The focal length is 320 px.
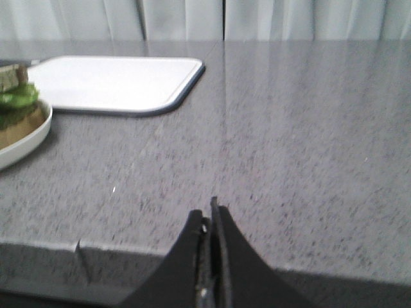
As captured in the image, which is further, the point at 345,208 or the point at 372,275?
the point at 345,208

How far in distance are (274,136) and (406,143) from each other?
0.405 feet

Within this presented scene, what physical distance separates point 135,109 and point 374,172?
10.47 inches

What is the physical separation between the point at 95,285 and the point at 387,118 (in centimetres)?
33.5

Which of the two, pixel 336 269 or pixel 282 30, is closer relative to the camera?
pixel 336 269

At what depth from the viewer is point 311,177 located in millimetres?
265

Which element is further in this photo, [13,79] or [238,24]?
[238,24]

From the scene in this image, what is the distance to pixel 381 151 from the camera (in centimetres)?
29.6

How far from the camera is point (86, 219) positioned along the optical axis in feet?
0.76

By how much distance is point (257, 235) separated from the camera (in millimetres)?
211

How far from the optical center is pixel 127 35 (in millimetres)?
785

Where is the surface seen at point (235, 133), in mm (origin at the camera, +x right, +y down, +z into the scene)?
(35, -14, 340)

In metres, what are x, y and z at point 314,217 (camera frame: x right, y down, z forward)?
(0.078, 0.050, 0.224)

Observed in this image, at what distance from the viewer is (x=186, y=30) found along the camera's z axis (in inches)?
29.82

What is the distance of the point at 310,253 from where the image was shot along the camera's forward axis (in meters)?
0.20

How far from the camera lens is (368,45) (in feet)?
2.12

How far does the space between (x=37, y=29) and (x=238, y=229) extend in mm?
904
